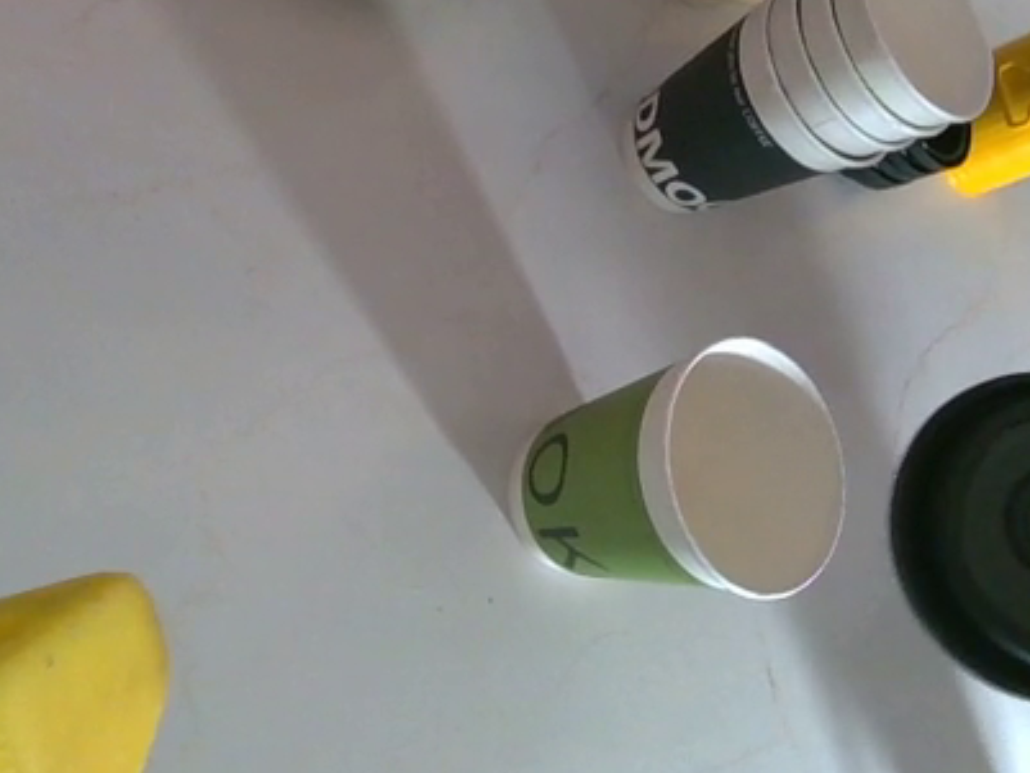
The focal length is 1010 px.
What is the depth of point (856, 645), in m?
0.507
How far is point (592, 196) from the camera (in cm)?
47.6
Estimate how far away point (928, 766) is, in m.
0.516
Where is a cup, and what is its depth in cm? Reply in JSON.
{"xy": [697, 473], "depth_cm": 34.2}
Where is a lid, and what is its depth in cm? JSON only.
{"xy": [1023, 486], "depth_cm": 26.1}
